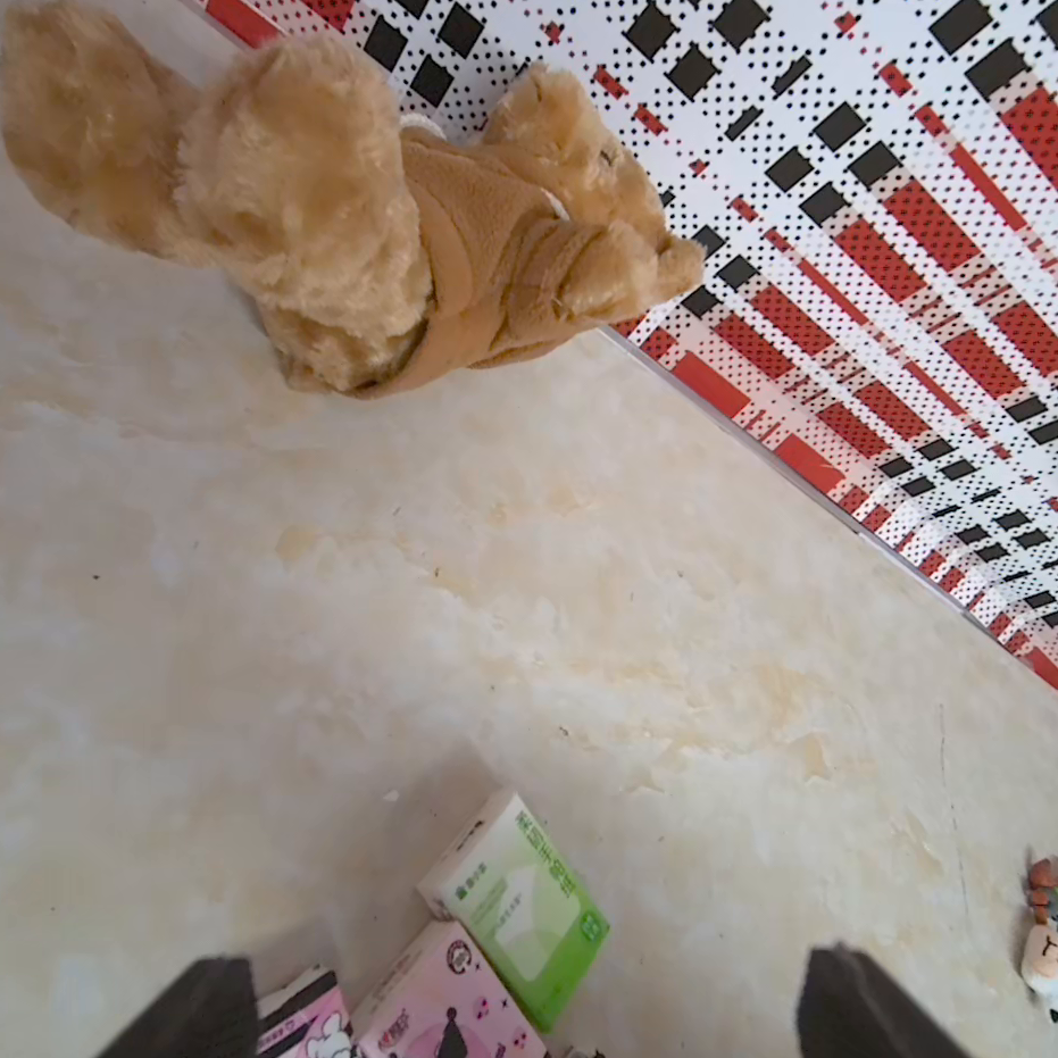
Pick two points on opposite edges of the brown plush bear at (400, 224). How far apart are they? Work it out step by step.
Physical size: about 29.9 cm
Edge pixels: (18, 169), (700, 268)
Apparent size = sqrt((700 - 18)^2 + (268 - 169)^2) = 689 px
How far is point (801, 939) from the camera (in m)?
0.44
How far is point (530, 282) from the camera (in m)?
0.33
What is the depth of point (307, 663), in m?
0.33
